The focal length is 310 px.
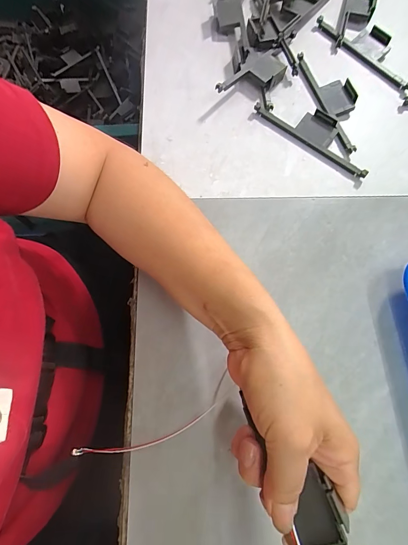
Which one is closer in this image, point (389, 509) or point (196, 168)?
point (389, 509)

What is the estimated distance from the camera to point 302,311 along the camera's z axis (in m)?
0.29

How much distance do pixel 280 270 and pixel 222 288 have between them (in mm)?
115

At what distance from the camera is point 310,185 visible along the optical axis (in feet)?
1.07

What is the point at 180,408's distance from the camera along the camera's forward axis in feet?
0.85

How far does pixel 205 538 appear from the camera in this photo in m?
0.24

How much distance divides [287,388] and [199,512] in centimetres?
15.9

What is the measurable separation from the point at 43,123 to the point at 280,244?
8.60 inches

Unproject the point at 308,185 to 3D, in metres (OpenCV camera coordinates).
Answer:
(0.110, -0.092, 0.326)

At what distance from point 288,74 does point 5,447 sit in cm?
44.2

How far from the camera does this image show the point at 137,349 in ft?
0.91

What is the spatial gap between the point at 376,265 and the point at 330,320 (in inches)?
2.90

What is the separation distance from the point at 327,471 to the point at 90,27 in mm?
870

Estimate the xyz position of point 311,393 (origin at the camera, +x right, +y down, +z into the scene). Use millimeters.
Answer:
(58, 65, 168)

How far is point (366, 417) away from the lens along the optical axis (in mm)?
262

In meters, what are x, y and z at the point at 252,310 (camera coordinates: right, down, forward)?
(0.030, 0.024, 0.191)

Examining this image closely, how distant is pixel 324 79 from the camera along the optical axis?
359mm

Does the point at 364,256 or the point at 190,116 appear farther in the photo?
the point at 190,116

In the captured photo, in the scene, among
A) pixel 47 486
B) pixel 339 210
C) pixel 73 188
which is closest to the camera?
pixel 73 188

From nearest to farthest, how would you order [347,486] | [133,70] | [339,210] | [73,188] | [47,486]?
[347,486] → [73,188] → [47,486] → [339,210] → [133,70]

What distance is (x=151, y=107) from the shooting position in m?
0.35

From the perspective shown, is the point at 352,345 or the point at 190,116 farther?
the point at 190,116

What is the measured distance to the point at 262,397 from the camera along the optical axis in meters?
0.17
